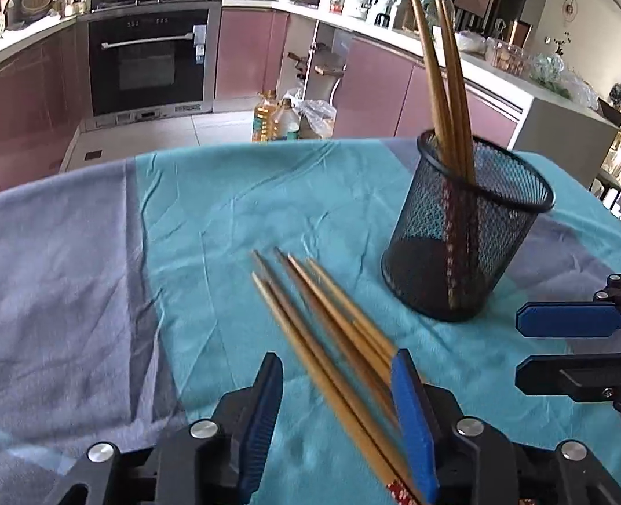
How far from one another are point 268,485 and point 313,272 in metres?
0.135

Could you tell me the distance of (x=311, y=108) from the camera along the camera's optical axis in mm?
1642

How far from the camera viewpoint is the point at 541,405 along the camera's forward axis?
17.1 cm

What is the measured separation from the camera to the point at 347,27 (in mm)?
1178

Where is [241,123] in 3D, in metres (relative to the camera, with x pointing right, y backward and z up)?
(-0.442, -2.141, 0.816)

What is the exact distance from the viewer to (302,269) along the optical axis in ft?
0.755

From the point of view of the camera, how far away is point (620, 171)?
365.3 centimetres

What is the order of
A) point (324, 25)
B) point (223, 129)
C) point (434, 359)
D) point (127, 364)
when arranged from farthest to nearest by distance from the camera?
1. point (223, 129)
2. point (324, 25)
3. point (434, 359)
4. point (127, 364)

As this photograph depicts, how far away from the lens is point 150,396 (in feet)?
0.496

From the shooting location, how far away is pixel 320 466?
0.459 ft

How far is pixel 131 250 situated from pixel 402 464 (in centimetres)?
20.7

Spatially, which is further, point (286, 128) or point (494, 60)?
point (286, 128)

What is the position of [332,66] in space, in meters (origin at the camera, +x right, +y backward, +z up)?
(0.090, -1.497, 0.864)

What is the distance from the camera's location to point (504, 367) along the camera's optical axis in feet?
0.632

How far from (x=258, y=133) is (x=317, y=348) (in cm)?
181.3

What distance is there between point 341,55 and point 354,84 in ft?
0.795

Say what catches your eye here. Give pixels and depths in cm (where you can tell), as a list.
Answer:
- black mesh cup (467,226)
- oven (148,64): 181.8 cm

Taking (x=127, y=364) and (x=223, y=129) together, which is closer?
(x=127, y=364)
